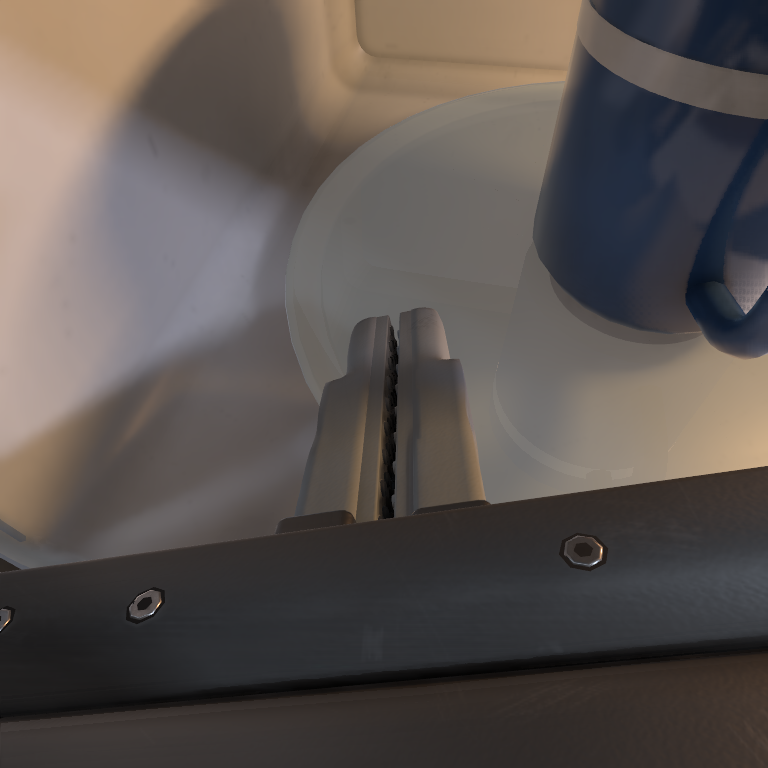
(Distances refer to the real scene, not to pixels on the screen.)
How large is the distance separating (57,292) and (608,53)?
0.450ft

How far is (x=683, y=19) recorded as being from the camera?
0.105 metres

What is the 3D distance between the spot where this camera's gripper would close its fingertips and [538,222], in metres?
0.066

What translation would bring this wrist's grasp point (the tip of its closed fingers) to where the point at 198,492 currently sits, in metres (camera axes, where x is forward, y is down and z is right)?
(0.002, 0.042, -0.057)

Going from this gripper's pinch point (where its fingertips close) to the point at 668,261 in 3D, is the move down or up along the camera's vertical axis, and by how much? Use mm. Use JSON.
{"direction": "up", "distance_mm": 21}

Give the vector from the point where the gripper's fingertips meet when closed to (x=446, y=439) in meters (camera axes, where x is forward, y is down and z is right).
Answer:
(-0.055, 0.021, 0.006)

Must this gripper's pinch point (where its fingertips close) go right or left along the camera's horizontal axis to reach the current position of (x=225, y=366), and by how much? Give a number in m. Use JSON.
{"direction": "left", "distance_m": 0.057}

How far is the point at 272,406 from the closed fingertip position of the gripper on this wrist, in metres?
0.047

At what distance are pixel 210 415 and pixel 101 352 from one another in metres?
0.036

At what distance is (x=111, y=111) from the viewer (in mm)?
136

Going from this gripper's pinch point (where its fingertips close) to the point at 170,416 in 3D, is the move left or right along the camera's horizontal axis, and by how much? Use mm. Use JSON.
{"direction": "left", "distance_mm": 71}

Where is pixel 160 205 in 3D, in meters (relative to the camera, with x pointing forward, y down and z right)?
(0.161, -0.052, -0.066)

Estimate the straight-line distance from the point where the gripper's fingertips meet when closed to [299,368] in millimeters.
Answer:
42

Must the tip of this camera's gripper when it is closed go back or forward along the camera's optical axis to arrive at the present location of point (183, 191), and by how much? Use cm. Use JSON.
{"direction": "forward", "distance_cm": 1.9}

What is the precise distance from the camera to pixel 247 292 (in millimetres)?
200

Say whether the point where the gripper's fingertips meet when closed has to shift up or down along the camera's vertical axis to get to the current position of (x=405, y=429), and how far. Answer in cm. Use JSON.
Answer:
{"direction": "down", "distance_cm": 2.0}

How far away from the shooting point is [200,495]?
153 mm

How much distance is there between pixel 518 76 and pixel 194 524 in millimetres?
257

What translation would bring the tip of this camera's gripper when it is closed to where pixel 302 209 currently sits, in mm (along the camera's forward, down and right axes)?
(76, -62, -39)

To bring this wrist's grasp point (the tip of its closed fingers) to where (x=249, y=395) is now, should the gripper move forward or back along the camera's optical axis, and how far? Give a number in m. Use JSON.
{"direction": "forward", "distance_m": 0.021}
